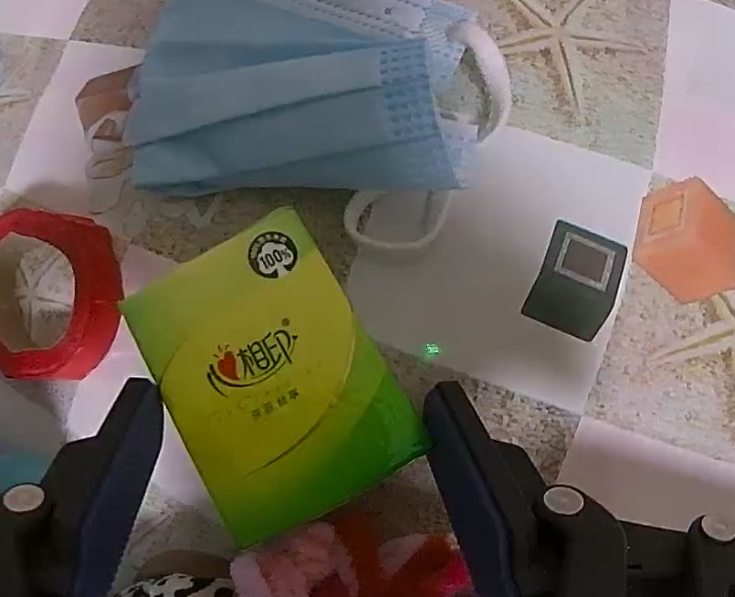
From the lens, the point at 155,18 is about 16.5 centimetres away.
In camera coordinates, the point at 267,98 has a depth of 12.1 centimetres.
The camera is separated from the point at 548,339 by 12.9 centimetres.
